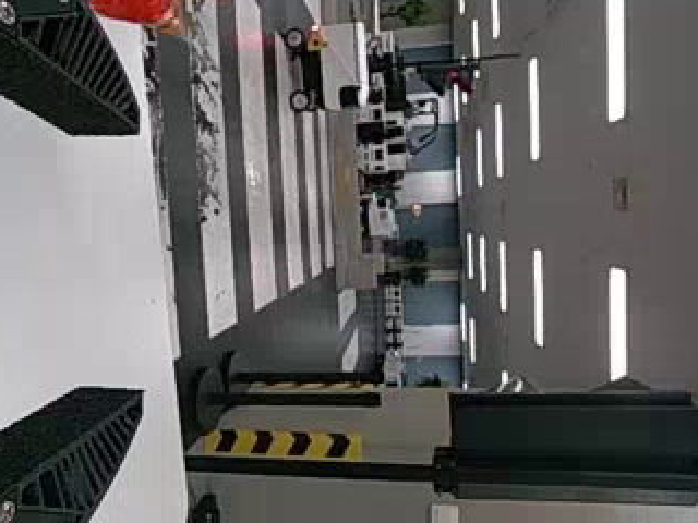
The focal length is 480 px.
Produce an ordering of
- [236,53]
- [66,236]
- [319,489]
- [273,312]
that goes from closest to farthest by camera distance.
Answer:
[66,236] → [319,489] → [236,53] → [273,312]

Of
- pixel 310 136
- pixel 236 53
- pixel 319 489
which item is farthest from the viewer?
pixel 310 136

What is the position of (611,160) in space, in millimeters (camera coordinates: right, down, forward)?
(2129, -827, 3974)

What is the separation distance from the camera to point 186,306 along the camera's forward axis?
222.5cm

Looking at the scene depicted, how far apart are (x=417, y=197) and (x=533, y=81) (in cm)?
758.5

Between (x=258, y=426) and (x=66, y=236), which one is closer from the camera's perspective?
(x=66, y=236)

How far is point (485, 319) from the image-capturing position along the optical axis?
34.969 ft

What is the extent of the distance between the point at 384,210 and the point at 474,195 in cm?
310.7

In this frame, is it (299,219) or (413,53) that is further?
(413,53)

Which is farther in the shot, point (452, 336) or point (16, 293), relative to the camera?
point (452, 336)

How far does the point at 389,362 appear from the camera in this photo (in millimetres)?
12761

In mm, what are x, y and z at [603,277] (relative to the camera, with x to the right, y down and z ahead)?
(2201, 142, 4256)

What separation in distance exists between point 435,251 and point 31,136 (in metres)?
13.527

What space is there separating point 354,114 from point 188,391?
709.2 cm

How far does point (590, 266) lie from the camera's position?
4.558 meters

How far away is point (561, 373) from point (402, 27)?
11.198 meters

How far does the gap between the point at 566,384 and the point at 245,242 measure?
4093 millimetres

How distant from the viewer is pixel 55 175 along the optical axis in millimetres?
416

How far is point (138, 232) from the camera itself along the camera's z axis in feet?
1.787

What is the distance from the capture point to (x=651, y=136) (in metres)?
3.332

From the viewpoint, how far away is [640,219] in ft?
11.594

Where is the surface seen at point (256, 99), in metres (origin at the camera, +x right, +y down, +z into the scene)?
(-0.671, -1.174, 3.369)

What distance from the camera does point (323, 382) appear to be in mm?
2875
